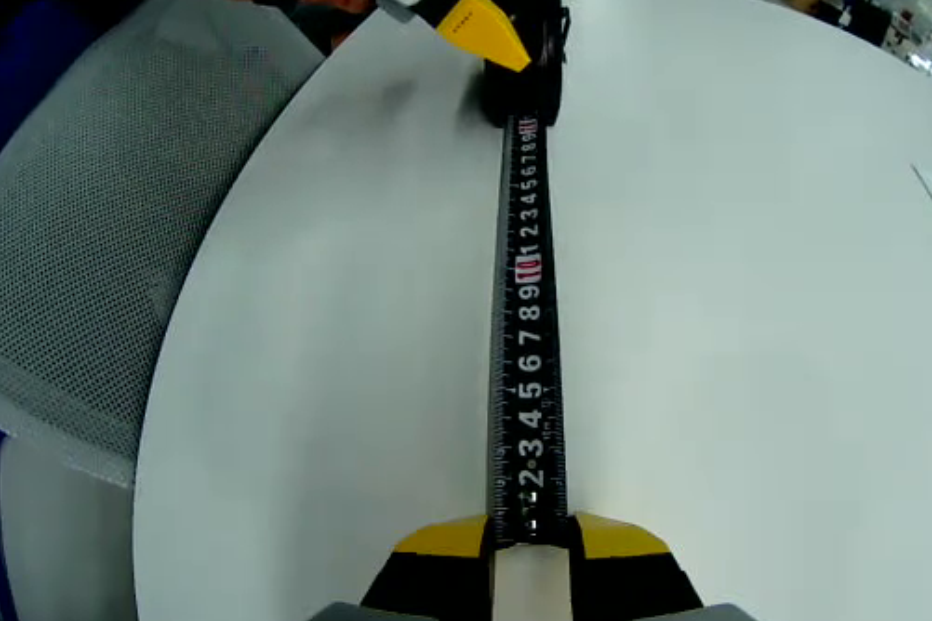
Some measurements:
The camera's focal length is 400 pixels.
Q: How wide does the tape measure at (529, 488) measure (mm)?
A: 23 mm
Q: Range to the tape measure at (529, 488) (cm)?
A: 11.7 cm
